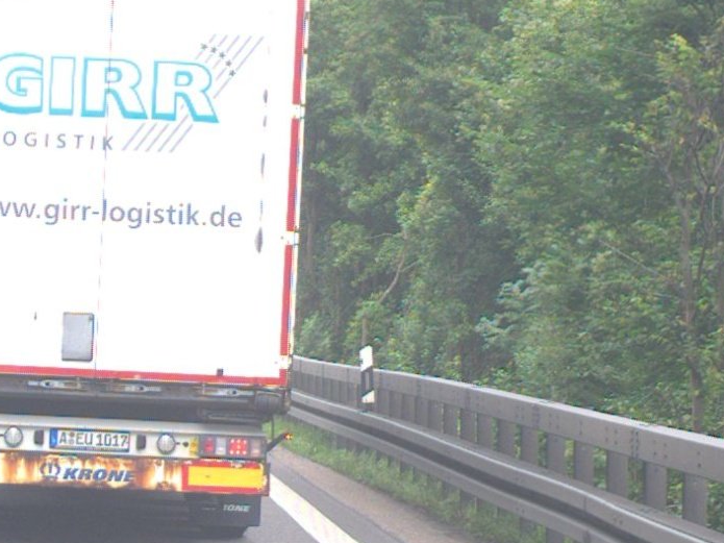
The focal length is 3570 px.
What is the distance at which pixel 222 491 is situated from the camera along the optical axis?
2259 centimetres

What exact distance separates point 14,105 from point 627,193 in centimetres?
3004

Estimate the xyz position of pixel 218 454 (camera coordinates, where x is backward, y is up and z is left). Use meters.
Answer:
(-22.65, -1.16, 0.91)

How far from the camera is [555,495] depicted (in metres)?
23.1

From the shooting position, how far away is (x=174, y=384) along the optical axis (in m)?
22.3

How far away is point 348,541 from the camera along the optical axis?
26.0 metres

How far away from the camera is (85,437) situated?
891 inches

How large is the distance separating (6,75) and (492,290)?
49.5 metres

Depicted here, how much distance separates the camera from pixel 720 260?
145 feet

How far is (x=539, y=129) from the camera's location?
6147 cm

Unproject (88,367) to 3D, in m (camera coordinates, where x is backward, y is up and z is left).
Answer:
(-22.33, -0.60, 1.72)

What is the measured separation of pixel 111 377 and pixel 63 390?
317 mm

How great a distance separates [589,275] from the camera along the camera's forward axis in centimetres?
6112

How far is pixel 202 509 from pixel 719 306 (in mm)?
21100

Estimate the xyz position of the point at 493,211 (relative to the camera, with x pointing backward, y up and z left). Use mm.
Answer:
(-70870, 1187, -2579)

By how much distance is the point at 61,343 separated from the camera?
22276 mm
